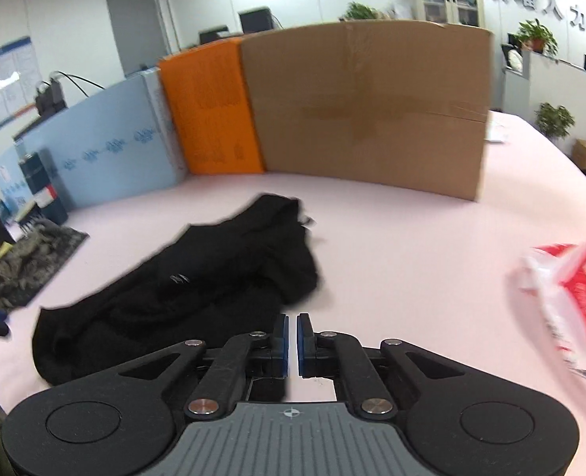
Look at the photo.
Tell me the distance from the viewpoint to the spot at pixel (x=135, y=45). Roughly is fine.

290cm.

Distance from the cardboard box seen at (x=362, y=117) to the spot at pixel (x=183, y=277)? Roughly is fine.

37cm.

Depth of the cardboard box seen at (x=362, y=117) from the viewer? Roughly is fine.

45cm.

Does the spot at pixel (x=183, y=277) appear deeper in the image than the spot at pixel (x=248, y=21)? Reply YES or NO.

NO.

Looking at this photo, what's the depth of the spot at pixel (x=525, y=296)? Roughly is fine.

26cm.

I want to know how far the spot at pixel (x=241, y=28) is from the camera. Roughly is fine.

315cm.

checking depth order, the spot at pixel (x=459, y=89) or the spot at pixel (x=353, y=406) nearer the camera?

The spot at pixel (x=353, y=406).

